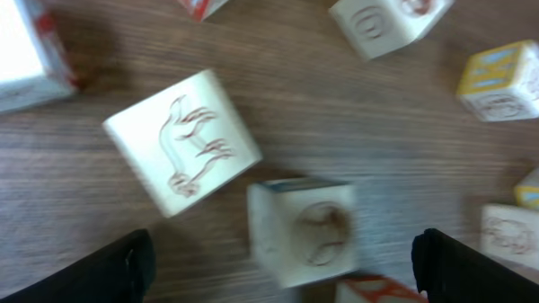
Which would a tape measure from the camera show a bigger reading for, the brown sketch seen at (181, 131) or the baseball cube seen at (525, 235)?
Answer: the baseball cube
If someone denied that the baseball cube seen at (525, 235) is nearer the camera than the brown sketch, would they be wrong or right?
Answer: right
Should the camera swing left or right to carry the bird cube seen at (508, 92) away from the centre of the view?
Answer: left
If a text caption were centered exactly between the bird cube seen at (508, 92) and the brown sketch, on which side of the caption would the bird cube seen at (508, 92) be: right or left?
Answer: right
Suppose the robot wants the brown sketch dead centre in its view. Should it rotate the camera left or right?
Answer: left
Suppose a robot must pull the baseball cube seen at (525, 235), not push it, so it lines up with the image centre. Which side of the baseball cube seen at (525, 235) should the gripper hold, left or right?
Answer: left
